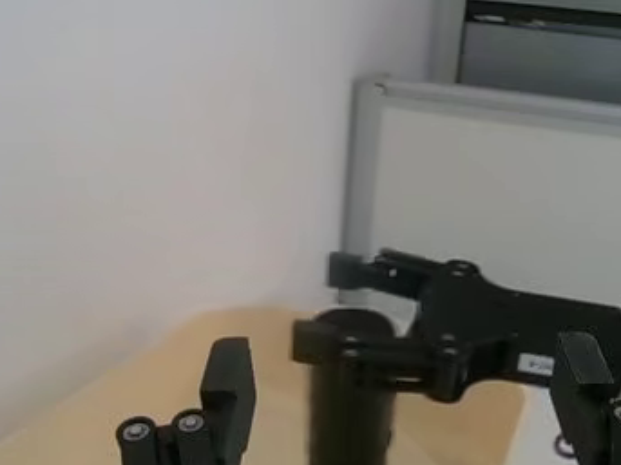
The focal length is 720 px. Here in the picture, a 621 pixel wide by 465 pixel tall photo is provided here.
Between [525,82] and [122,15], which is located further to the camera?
[525,82]

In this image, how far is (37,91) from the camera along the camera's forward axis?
0.446 m

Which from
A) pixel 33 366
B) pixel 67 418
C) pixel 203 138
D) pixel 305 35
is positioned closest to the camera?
pixel 67 418

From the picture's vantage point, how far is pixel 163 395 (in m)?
0.503

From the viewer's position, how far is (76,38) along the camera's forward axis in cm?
46.5

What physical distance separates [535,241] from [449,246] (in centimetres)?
9.8

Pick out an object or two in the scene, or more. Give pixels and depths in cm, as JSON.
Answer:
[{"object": "grey partition", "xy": [544, 190], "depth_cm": 75.1}]

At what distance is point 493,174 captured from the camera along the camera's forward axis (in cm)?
76.9

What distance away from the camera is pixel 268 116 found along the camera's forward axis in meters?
0.672

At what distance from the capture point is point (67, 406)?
1.372ft

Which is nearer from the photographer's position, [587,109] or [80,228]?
[80,228]

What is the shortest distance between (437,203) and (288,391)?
1.083ft

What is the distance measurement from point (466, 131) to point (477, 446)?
38.5 cm

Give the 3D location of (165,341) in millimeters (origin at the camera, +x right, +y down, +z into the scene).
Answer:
(-98, 75, 503)

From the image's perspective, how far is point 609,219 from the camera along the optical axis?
0.730 metres

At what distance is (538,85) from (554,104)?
1.056ft

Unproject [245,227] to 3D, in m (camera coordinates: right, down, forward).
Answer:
(-0.058, -0.004, 0.672)

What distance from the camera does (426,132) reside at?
0.788 m
